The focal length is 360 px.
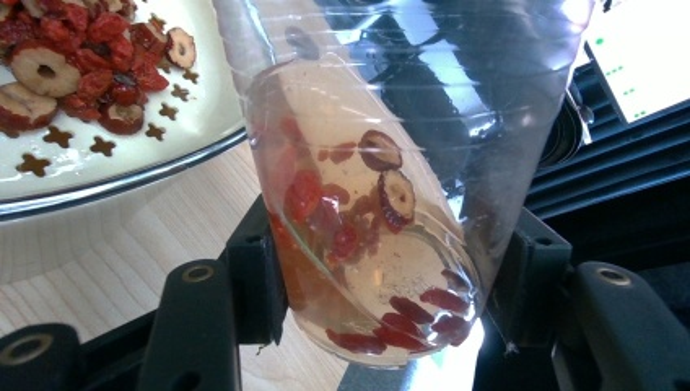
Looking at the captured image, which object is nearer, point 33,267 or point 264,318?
point 264,318

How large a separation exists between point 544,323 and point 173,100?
140 mm

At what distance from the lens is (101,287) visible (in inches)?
7.26

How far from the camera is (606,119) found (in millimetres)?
1743

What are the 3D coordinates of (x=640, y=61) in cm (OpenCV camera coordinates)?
(127.7, -57.8, 151.6)

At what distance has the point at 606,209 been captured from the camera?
1217 millimetres

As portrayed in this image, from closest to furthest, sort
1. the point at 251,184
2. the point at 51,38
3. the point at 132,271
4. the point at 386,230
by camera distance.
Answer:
the point at 386,230 → the point at 51,38 → the point at 132,271 → the point at 251,184

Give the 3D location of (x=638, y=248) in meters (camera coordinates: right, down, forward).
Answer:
(0.960, 0.174, 1.144)

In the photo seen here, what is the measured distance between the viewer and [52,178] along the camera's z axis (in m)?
0.10

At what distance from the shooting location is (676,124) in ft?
5.13

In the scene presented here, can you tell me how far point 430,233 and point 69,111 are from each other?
0.365ft

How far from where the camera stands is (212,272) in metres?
0.07

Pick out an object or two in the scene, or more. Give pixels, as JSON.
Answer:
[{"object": "bowl", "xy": [122, 175]}, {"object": "clear plastic cup", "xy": [383, 202]}]

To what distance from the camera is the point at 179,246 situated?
0.22 metres

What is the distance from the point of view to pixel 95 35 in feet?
0.34

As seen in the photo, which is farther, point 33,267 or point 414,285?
point 33,267

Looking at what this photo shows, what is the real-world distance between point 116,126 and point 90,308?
0.12m
